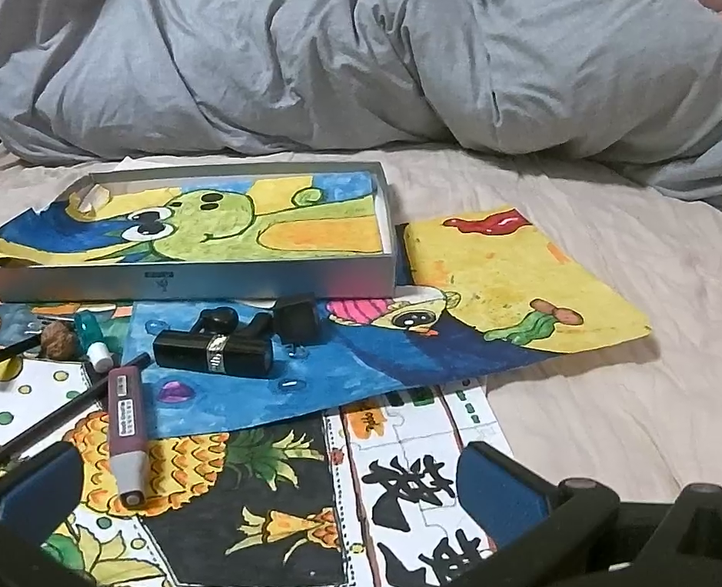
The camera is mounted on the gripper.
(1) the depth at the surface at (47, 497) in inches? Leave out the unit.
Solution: 3.7
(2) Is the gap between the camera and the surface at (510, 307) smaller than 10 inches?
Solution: No.
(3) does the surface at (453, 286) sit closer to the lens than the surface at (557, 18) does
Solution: Yes.
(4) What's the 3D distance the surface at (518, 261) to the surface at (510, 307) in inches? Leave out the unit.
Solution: 3.2
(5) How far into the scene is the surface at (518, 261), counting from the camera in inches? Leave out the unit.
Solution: 19.5
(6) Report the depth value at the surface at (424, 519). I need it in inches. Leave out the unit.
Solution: 10.5
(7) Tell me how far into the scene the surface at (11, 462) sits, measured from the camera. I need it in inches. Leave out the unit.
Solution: 11.2
